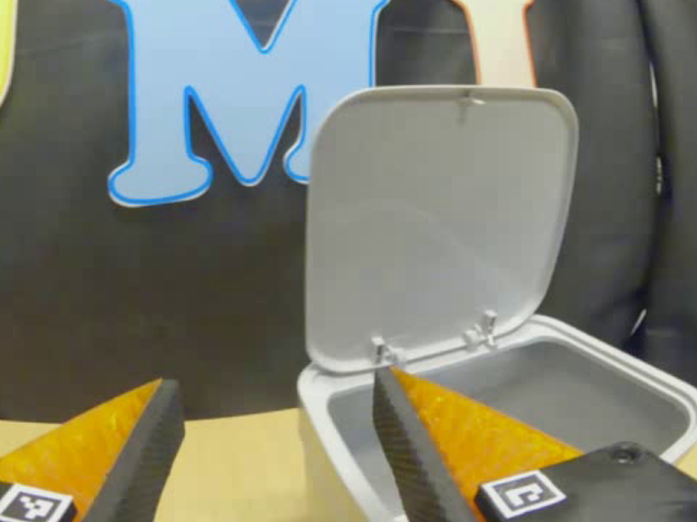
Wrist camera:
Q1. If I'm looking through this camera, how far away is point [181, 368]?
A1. About 24.0 inches.

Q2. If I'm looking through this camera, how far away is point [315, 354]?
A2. About 12.2 inches.

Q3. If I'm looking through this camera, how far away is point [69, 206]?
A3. About 19.2 inches.

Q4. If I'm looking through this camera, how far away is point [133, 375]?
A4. About 23.1 inches.

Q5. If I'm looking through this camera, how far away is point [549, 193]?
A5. About 12.9 inches.

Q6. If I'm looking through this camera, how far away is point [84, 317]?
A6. About 21.1 inches.

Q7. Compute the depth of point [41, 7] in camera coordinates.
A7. About 15.5 inches from the camera.

